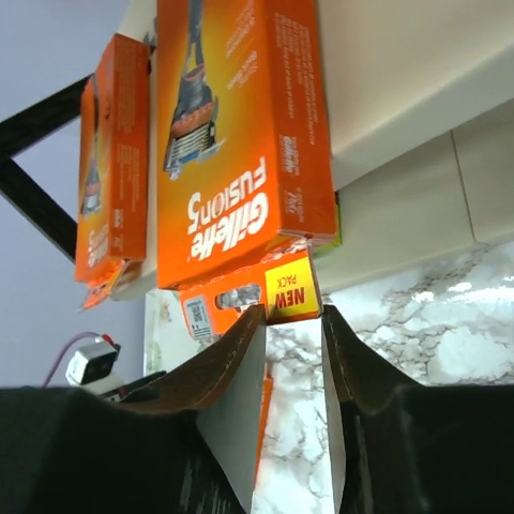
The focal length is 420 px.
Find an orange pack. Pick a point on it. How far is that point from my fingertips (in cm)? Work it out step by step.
Where the fingertips would meet: at (293, 315), depth: about 14.9 cm
Orange pack: at (112, 165), depth: about 29.0 cm
Ahead = object depth - fingertip depth = 29.0 - 14.9 = 14.1 cm
Right of the fingertips: about -13.1 cm
Down from the fingertips: about -8.5 cm
Distance = sqrt(ahead^2 + right^2 + down^2) = sqrt(14.1^2 + (-13.1)^2 + (-8.5)^2) = 21.0 cm
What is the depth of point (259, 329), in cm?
12.5
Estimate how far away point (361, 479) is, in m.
0.060
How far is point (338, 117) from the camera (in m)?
0.145
